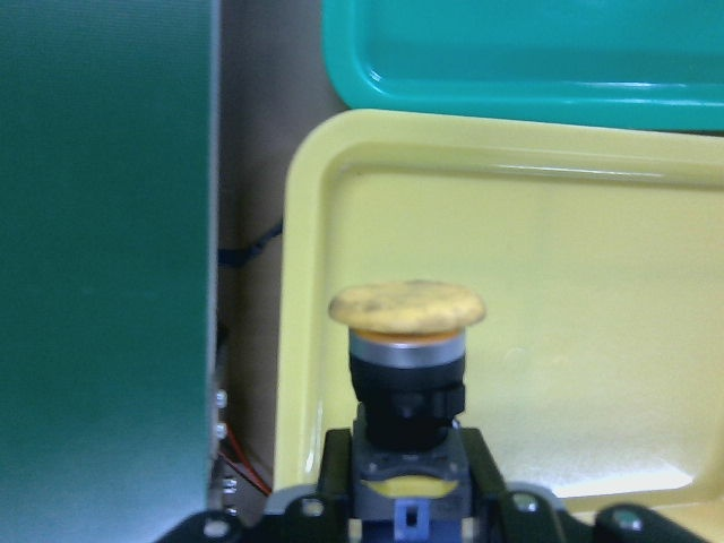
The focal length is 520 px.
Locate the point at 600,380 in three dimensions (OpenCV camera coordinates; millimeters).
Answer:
(137, 67, 310)

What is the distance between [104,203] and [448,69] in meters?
0.17

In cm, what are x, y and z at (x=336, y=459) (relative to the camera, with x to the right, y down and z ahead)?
(-0.8, 4.9, 13.2)

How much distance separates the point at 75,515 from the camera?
0.668 ft

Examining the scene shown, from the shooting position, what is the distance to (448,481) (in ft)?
0.39

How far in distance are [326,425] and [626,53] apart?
0.25 metres

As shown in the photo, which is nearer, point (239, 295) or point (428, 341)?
point (428, 341)

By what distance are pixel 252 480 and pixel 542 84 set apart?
0.858ft

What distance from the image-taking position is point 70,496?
0.20 m

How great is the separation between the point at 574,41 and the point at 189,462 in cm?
26.5

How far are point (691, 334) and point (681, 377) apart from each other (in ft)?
0.09

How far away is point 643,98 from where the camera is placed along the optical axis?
0.25 meters

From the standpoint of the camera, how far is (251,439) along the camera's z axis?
0.28 m

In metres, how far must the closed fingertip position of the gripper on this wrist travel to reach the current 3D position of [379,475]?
0.04

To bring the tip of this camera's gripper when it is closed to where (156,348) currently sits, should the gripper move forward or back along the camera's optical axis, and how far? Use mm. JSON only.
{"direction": "forward", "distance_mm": 35}

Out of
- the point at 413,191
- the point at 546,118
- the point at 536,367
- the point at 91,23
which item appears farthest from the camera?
the point at 536,367

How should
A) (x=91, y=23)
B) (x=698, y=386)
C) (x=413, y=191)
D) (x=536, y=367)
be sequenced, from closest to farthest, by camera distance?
(x=91, y=23)
(x=413, y=191)
(x=536, y=367)
(x=698, y=386)

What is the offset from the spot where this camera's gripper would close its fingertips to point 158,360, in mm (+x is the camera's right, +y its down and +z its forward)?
(-90, -25, 36)

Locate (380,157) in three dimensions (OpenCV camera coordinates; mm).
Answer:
(5, -51, 243)

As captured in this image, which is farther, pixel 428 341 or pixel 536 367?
pixel 536 367

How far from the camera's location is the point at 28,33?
6.52 inches

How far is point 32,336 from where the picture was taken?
0.19 m

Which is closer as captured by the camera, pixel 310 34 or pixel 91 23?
pixel 91 23

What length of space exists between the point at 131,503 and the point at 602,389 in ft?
0.84

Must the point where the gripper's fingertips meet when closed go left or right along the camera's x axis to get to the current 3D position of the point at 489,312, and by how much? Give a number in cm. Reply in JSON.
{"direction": "right", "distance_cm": 5.6}

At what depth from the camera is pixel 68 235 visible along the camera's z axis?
0.18 m

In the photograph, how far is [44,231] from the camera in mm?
179
